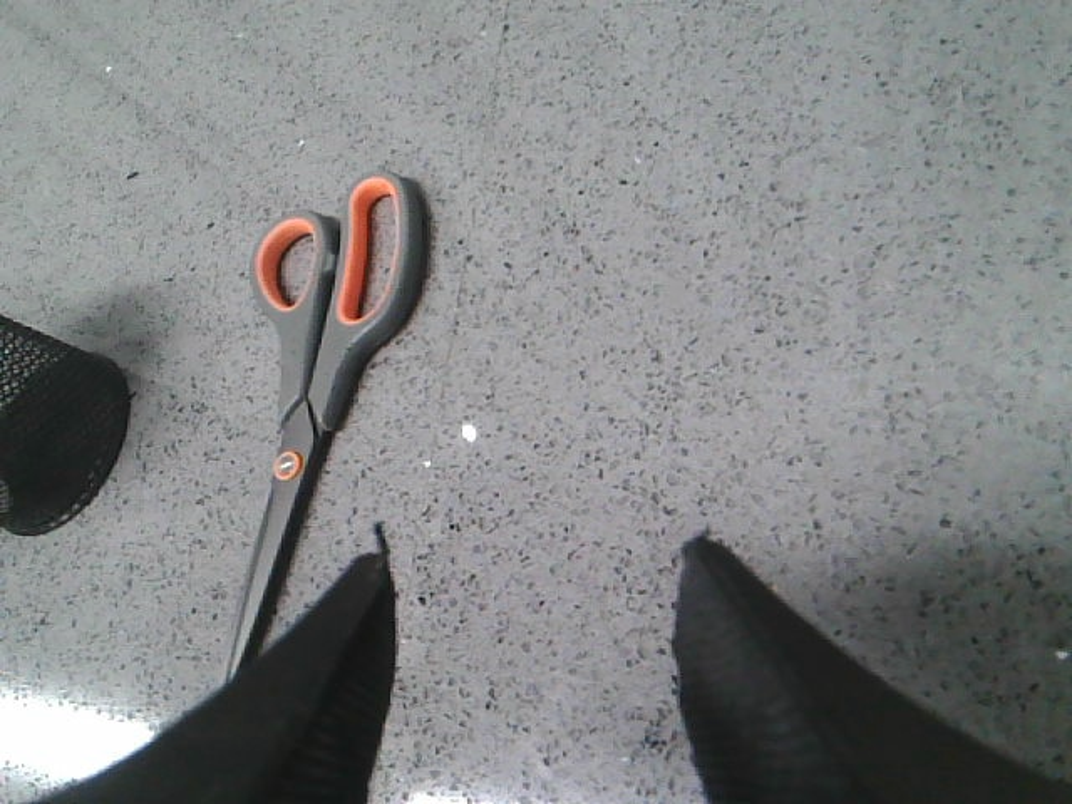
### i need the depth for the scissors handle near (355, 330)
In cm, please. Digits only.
30

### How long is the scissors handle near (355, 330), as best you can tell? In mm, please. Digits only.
86

